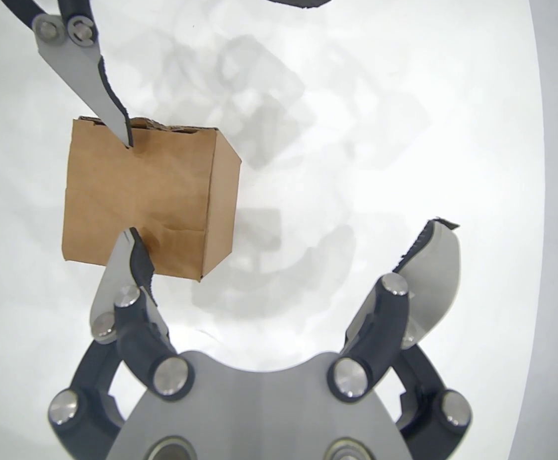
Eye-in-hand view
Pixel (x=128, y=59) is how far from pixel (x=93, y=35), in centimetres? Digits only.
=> 16.2
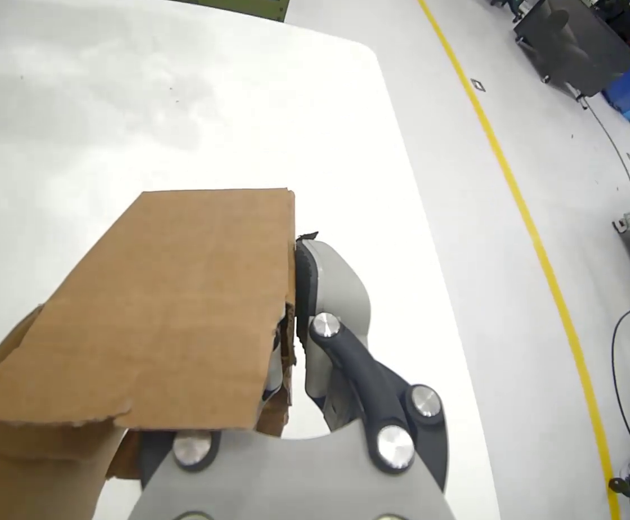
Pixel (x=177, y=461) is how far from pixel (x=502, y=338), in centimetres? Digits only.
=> 152.3
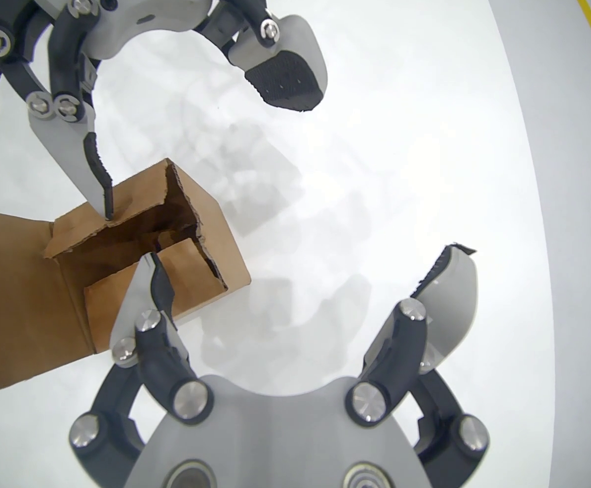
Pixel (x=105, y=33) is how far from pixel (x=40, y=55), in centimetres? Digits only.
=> 28.7
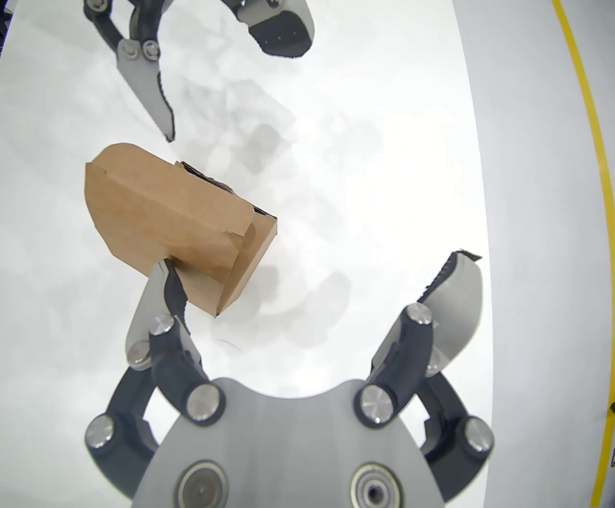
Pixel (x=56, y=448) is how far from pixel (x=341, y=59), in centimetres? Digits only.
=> 52.9
